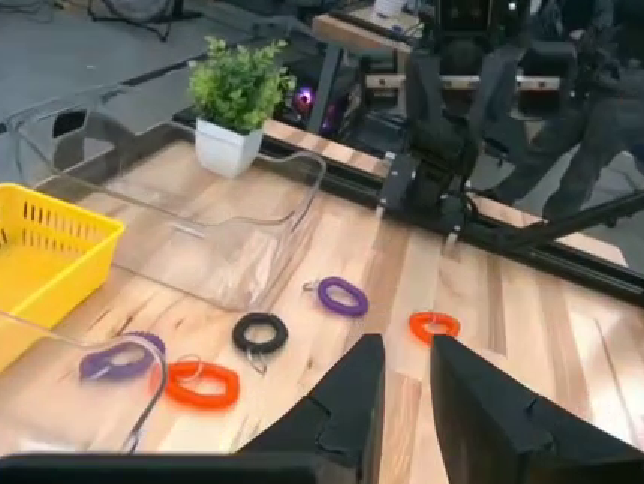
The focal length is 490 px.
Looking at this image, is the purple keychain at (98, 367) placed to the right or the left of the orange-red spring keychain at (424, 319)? left
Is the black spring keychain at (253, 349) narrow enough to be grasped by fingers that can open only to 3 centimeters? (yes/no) no
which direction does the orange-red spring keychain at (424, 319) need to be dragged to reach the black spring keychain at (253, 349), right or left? left
